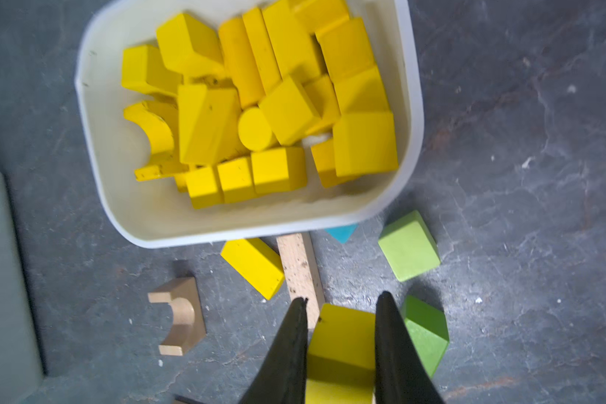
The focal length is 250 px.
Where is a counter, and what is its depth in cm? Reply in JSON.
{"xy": [562, 152], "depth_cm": 15.7}
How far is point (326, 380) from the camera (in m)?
0.078
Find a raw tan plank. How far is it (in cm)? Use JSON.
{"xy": [300, 268], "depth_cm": 20.4}
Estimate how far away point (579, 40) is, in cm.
15.0
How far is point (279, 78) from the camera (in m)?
0.181
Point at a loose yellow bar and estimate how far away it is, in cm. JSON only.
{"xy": [253, 266], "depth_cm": 21.9}
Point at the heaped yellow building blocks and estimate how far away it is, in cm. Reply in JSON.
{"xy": [286, 114], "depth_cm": 17.2}
